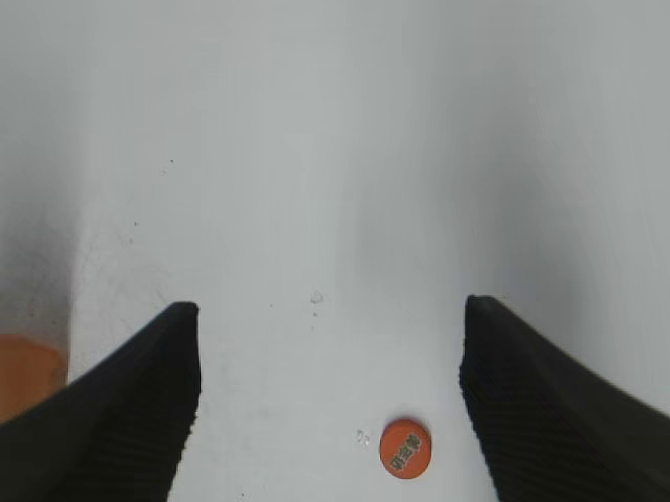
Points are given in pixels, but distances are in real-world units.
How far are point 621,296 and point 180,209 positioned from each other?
269 millimetres

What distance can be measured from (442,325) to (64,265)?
0.251m

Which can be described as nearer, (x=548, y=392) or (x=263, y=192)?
(x=548, y=392)

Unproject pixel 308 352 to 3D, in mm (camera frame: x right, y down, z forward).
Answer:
(-18, 74, 313)

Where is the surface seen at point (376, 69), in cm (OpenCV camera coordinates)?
(2.5, -10.2, 32.4)

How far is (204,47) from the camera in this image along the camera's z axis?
0.347m

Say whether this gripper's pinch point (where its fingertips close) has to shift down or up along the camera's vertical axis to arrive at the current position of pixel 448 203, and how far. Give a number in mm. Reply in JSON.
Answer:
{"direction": "up", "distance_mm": 43}

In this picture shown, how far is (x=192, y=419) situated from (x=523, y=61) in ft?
0.921

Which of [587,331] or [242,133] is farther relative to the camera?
[242,133]

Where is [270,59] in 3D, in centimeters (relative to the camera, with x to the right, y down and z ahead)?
(-4.4, -11.3, 33.8)

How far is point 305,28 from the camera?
33.5cm

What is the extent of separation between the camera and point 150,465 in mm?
92

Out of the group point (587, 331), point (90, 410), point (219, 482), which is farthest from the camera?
point (219, 482)

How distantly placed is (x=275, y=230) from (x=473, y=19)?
178mm

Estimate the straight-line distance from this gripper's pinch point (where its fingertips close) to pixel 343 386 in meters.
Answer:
0.198

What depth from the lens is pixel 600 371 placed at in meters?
0.284

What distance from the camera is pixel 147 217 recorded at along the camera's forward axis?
341 mm

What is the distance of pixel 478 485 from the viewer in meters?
0.288

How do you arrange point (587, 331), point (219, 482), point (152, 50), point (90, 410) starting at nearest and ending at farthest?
point (90, 410)
point (587, 331)
point (219, 482)
point (152, 50)

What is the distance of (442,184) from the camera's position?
12.20 inches

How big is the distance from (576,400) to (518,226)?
0.770 ft

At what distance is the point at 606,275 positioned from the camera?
11.37 inches

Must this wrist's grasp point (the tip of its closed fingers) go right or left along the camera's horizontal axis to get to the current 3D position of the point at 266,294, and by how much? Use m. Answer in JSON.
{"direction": "left", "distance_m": 0.043}

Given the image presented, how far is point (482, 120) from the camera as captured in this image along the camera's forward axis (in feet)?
1.016

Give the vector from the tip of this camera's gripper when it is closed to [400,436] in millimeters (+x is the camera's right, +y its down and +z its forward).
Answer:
(36, 88, 166)

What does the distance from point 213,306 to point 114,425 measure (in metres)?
0.254
